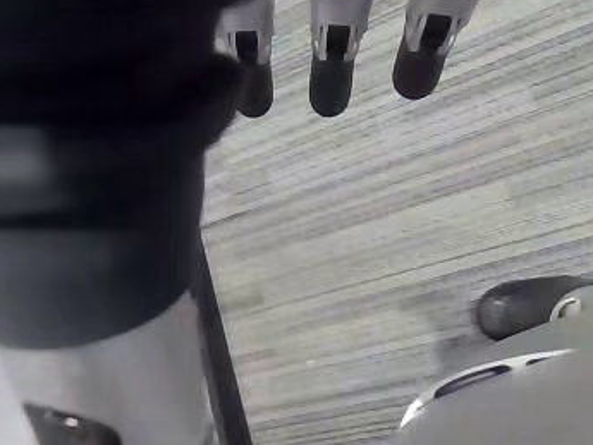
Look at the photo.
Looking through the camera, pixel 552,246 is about 59.5 centimetres away.
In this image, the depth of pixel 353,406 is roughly 65.3 centimetres.
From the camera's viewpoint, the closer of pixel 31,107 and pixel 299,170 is pixel 31,107.
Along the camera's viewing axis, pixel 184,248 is 6.6 centimetres out.
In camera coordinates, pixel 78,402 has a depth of 6.4 centimetres.
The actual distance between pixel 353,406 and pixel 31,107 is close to 66.0 centimetres.
